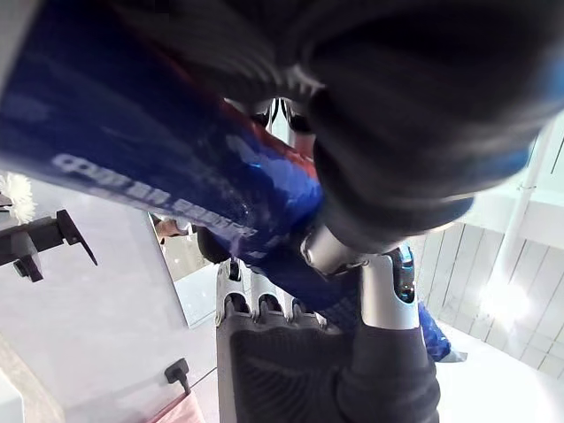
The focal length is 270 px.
Give the depth of the point at 413,220 relative to the camera. Tell me briefly.
The camera is 2.7 inches from the point at 413,220.
Identify the one closer to the camera: the point at 247,409 or the point at 126,164. Tell me briefly.
Should be the point at 126,164.
From the camera's point of view, is the point at 468,208 or the point at 239,238 farther away? Tell me briefly.
My answer is the point at 239,238.
